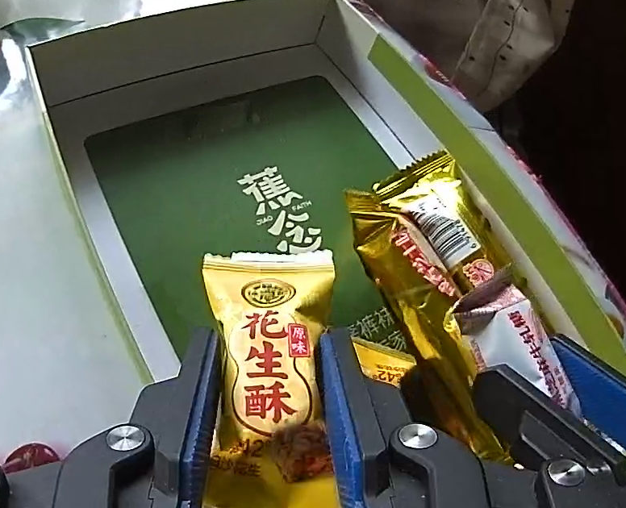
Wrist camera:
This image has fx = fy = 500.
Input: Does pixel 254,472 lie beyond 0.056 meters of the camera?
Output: Yes
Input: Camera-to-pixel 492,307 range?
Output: About 0.143 meters
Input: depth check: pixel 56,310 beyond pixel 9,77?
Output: No
